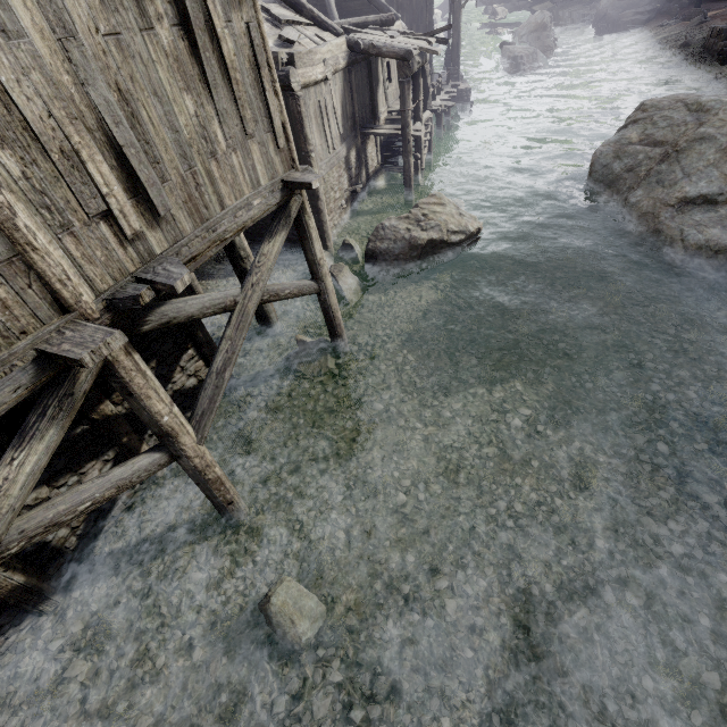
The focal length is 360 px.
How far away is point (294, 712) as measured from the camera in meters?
4.90

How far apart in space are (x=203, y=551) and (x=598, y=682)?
6.27 m

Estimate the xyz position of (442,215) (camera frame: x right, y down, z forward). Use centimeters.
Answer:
(258, -485, 1190)

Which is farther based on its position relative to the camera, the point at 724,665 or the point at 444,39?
the point at 444,39

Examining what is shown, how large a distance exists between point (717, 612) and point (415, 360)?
6757 mm

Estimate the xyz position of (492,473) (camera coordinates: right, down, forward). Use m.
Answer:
(2.53, 2.15, 7.13)

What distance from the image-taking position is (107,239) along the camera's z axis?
12.8ft

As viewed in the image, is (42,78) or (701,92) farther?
(701,92)

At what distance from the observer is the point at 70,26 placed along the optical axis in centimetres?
333

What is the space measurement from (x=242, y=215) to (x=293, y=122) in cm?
697

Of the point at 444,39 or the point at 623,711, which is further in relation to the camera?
the point at 444,39

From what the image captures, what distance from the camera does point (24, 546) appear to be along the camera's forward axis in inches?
148

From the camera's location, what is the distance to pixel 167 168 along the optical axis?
441 centimetres

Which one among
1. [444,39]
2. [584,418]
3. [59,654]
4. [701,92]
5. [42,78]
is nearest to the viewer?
[42,78]

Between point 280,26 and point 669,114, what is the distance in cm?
1363

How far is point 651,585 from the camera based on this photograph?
5555 mm

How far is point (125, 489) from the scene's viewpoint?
15.4 feet

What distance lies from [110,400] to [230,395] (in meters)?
2.82

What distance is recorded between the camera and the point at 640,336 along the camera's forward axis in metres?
9.29

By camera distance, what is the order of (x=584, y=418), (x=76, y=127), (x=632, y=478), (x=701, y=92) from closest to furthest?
(x=76, y=127) < (x=632, y=478) < (x=584, y=418) < (x=701, y=92)

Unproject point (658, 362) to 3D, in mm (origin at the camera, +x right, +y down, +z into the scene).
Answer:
(6982, -13, 8609)

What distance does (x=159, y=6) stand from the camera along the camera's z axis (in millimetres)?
4031

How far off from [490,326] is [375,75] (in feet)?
45.1
